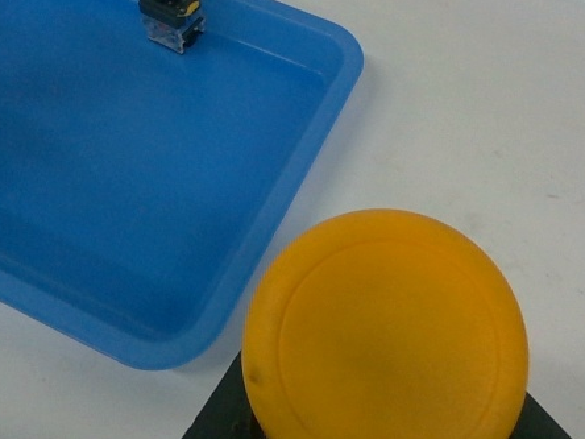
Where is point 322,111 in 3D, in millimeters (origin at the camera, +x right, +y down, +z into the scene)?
(19, -69, 334)

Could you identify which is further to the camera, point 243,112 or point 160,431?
point 243,112

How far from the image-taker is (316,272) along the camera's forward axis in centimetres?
7.1

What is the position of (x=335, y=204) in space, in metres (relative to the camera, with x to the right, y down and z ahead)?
(0.028, -0.009, 0.339)

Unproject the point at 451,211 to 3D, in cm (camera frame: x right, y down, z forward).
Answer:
(10.5, -0.5, 34.3)

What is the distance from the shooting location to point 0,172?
337 mm

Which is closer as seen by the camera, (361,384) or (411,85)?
(361,384)

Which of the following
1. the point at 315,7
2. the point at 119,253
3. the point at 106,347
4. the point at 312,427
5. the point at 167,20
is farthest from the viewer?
the point at 315,7

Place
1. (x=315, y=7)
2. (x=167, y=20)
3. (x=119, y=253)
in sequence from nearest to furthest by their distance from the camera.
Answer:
(x=119, y=253)
(x=167, y=20)
(x=315, y=7)

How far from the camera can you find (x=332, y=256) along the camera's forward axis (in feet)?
0.236

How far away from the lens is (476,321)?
68 millimetres

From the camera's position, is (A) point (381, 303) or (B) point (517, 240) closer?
(A) point (381, 303)

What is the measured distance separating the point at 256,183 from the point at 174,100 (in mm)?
88

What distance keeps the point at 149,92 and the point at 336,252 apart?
33.0 cm

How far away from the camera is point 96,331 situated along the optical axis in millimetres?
264

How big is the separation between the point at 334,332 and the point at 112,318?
9.97 inches

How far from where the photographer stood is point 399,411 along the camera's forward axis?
0.211ft

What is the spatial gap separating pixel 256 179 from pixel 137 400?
14.8 cm

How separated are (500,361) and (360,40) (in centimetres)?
37.8

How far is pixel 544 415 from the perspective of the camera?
0.070 meters

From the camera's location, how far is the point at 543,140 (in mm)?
375

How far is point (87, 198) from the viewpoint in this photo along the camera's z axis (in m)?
0.331

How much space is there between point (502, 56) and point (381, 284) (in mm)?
401
